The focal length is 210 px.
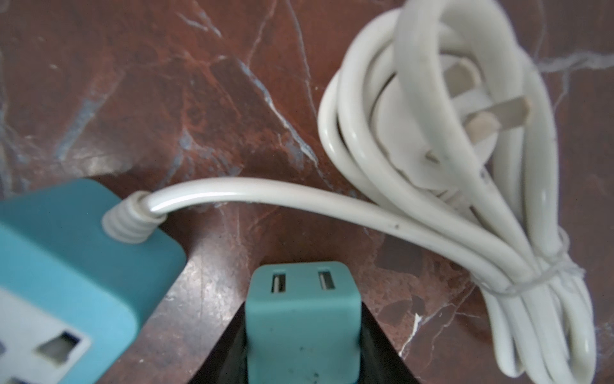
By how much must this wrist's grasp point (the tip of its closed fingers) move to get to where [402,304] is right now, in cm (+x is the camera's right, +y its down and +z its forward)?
(5.0, 0.3, 1.5)

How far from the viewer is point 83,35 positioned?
2.64 inches

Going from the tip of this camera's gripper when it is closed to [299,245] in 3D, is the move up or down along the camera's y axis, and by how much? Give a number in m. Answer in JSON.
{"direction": "up", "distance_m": 0.029}

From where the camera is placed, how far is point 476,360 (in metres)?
0.126

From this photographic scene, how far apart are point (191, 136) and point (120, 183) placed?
3.1 cm

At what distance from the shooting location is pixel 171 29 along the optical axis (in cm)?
7.0

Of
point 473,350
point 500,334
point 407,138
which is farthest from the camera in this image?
point 473,350

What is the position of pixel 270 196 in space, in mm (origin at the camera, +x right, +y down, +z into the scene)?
(-12, 2, 70)

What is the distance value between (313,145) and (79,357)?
3.69 inches

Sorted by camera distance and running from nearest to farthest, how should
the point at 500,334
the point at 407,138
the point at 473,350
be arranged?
the point at 407,138 → the point at 500,334 → the point at 473,350

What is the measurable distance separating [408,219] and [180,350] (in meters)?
0.113

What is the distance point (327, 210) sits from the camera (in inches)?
2.83

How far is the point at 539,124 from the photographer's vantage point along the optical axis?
65 millimetres

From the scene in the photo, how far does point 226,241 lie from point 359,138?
65mm

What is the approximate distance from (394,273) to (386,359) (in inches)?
1.82

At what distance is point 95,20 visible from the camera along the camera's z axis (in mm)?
66

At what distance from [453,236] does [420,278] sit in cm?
4.4

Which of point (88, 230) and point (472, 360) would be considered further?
point (472, 360)

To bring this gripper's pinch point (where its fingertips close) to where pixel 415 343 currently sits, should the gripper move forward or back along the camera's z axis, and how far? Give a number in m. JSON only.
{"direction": "forward", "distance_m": 0.023}

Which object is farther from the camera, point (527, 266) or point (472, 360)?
point (472, 360)

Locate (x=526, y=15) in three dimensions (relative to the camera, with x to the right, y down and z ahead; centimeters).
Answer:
(8.5, -6.4, 8.3)

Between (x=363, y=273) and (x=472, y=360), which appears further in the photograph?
(x=472, y=360)

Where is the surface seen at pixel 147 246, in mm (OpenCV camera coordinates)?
(-55, 18, 74)

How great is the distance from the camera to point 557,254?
80 mm

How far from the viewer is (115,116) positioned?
73mm

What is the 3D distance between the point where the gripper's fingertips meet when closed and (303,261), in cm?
2.2

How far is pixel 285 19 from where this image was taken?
73mm
